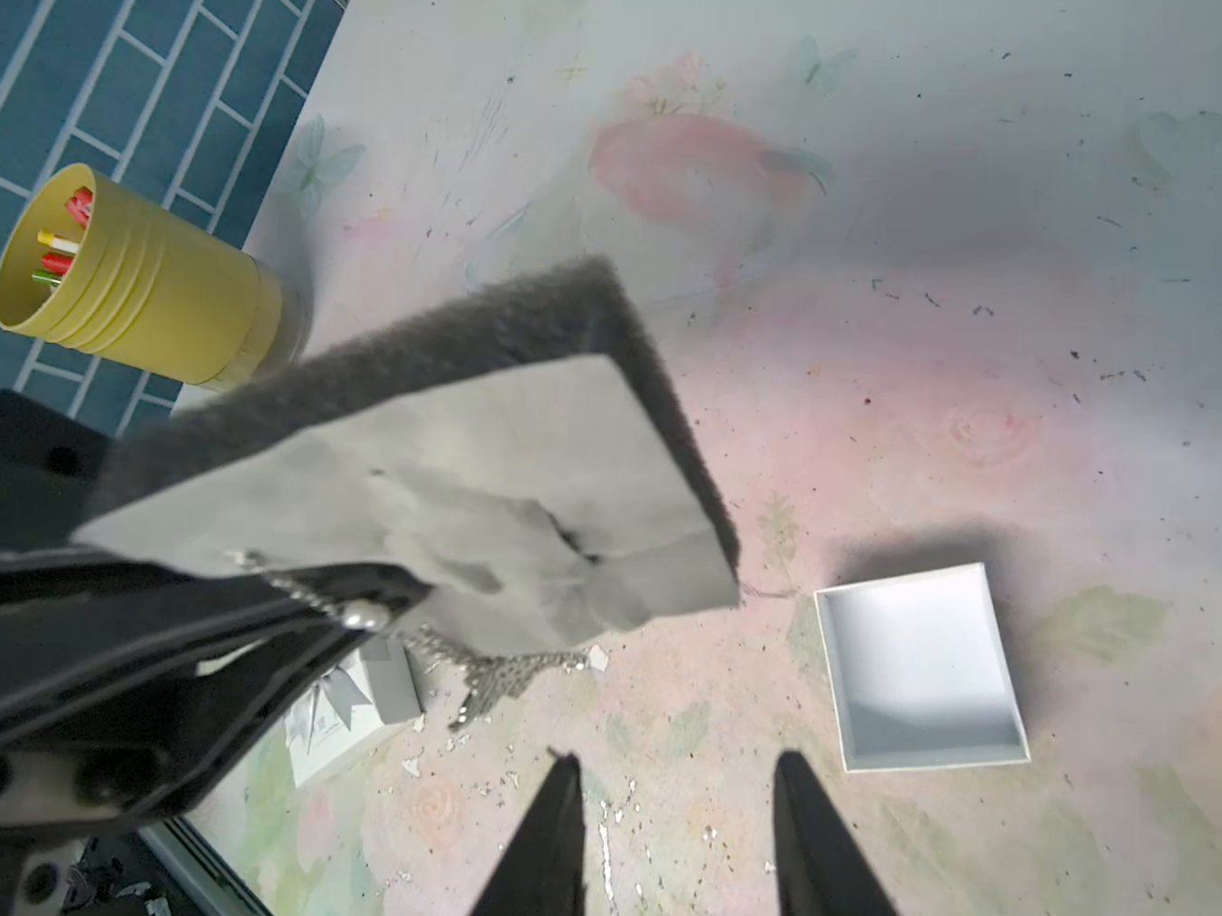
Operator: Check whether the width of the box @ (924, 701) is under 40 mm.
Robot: Nope
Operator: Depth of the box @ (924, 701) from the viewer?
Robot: 280 mm
